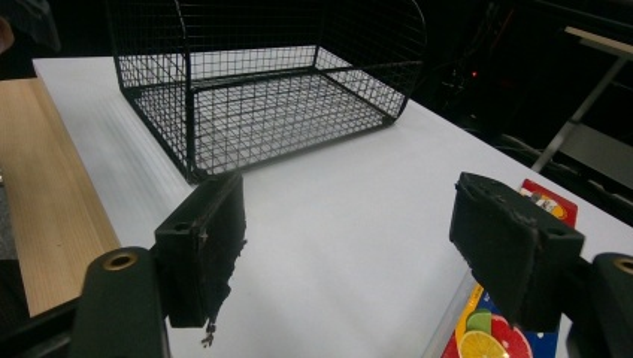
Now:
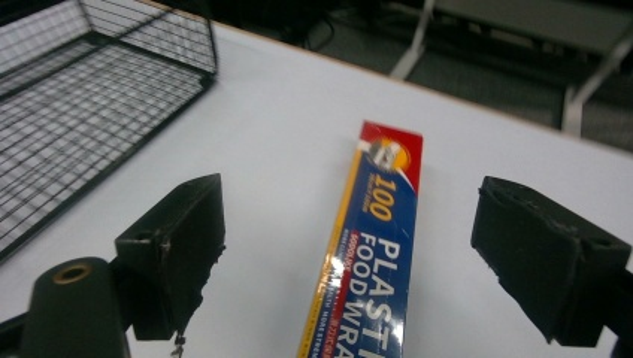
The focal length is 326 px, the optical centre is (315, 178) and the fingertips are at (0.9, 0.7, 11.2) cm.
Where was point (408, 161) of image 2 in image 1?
[564, 215]
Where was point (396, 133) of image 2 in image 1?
[554, 195]
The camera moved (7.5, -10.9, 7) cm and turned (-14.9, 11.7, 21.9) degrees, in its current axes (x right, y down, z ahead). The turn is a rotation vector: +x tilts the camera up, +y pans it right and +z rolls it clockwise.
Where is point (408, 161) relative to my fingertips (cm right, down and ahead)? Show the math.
In image 1: (564, 215)
Lens distortion: small
With the camera's turn undone = (564, 215) rotated by (14.9, -11.7, -21.9) degrees = (461, 56)
Shift in y = 56 - 161 = -105 px
Pixels from centre = 56 - 178 = -122 px
Depth = (focal length * move down - pixels from centre * move ahead) / shift = (326 * (-10.9) - (-122) * 7) / (-105) = (-3553.4 - (-854)) / (-105) = -2699.4 / (-105) = 25.7 cm
Right of the camera = (x - centre x) * depth / focal length = (408 - 315) * 25.7 / 326 = 7.3 cm
Down from the camera = (y - centre y) * depth / focal length = (161 - 178) * 25.7 / 326 = -1.3 cm
Offset = (right, down, depth) - fingertips = (7.3, -1.3, 25.7) - (0.9, 0.7, 11.2) = (6.4, -2.0, 14.5) cm
Between the fingers? no
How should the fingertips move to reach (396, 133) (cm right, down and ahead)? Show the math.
In image 1: (554, 195)
Lens distortion: small
With the camera's turn undone = (554, 195) rotated by (14.9, -11.7, -21.9) degrees = (449, 40)
Shift in y = 40 - 133 = -93 px
Pixels from centre = 40 - 178 = -138 px
Depth = (focal length * move down - pixels from centre * move ahead) / shift = (326 * (-10.9) - (-138) * 7) / (-93) = (-3553.4 - (-966)) / (-93) = -2587.4 / (-93) = 27.8 cm
Right of the camera = (x - centre x) * depth / focal length = (396 - 315) * 27.8 / 326 = 6.9 cm
Down from the camera = (y - centre y) * depth / focal length = (133 - 178) * 27.8 / 326 = -3.8 cm
Offset = (right, down, depth) - fingertips = (6.9, -3.8, 27.8) - (0.9, 0.7, 11.2) = (6.0, -4.5, 16.6) cm
Between the fingers? no
